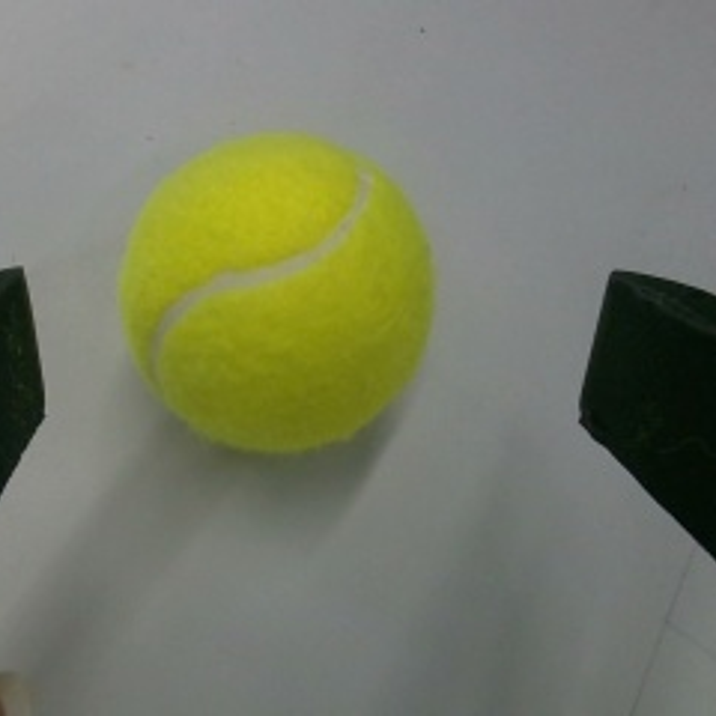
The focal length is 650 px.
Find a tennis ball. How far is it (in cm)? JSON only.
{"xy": [278, 275], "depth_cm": 11.1}
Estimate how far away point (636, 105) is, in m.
0.233
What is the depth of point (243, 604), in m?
0.145
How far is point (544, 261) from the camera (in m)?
0.198
